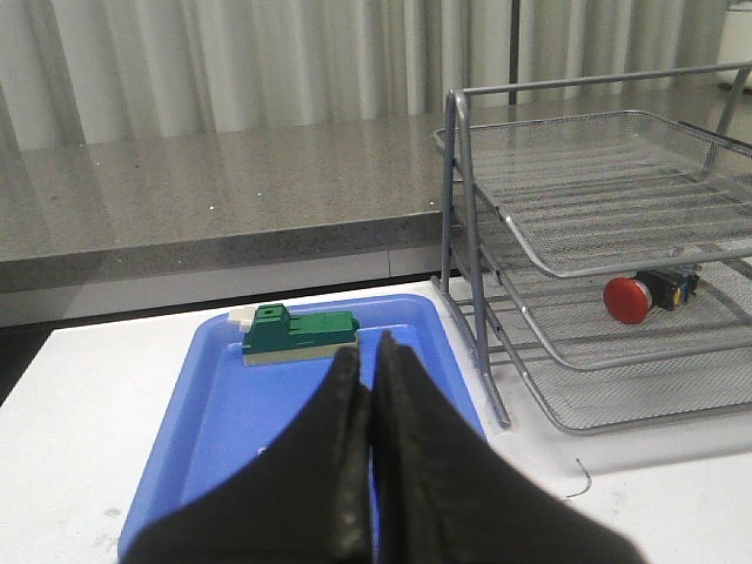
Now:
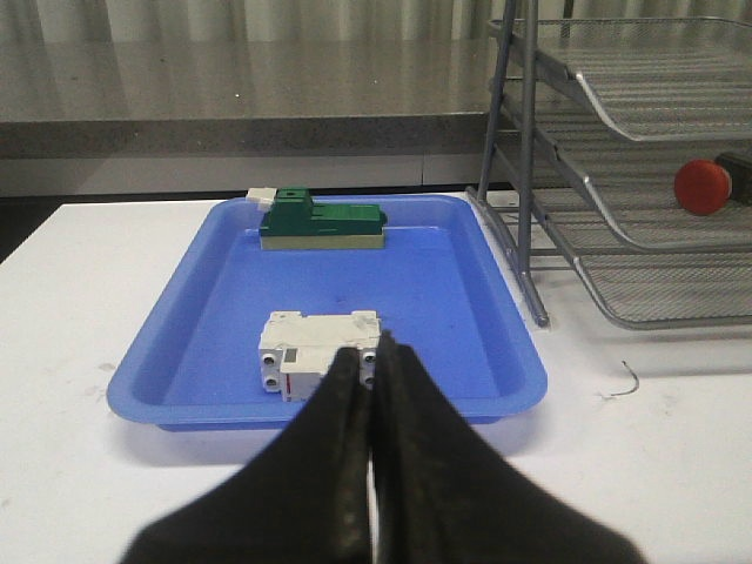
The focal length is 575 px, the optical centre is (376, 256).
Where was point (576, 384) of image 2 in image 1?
hidden
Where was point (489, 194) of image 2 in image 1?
[451, 283]
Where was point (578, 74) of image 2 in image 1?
[508, 218]
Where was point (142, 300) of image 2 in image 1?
[138, 433]
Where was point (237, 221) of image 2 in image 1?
[221, 339]
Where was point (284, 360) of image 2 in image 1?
hidden
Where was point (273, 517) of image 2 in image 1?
on the gripper
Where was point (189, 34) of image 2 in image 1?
[161, 131]
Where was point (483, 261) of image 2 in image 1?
[447, 368]
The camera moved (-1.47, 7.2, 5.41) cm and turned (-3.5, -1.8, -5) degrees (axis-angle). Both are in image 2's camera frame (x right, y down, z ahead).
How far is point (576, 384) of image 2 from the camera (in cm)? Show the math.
In image 1: hidden, so can't triangulate
Estimated depth ~ 38.5 cm
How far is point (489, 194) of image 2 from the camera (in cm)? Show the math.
In image 1: (451, 283)
Lens distortion: small
With the camera's turn undone = (451, 283) rotated by (3.5, 1.8, 5) degrees = (468, 255)
Disparity in y = 255 - 194 = 61 px
Pixels from centre = 255 - 256 = -1 px
Depth = (focal length * move down - pixels from centre * move ahead) / disparity = (575 * 7.2 - (-1) * 5.41) / 61 = (4140 - (-5.41)) / 61 = 4145.41 / 61 = 68.0 cm
